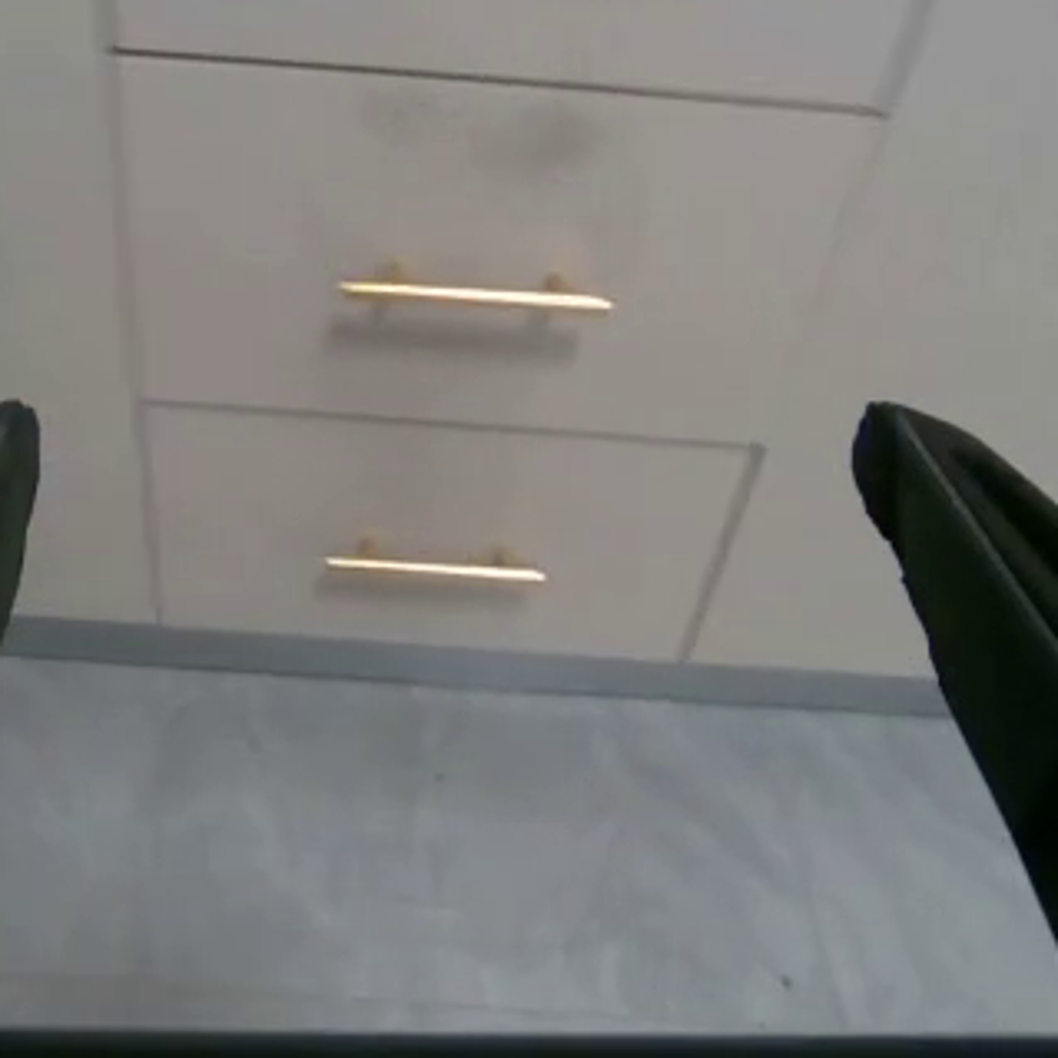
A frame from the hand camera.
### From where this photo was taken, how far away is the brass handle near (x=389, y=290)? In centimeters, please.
Approx. 59.3 cm

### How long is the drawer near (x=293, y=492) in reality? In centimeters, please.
Approx. 36.8 cm

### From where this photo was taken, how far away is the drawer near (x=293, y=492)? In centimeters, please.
Approx. 69.8 cm

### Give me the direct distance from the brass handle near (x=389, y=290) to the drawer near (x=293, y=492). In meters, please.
Approx. 0.166 m

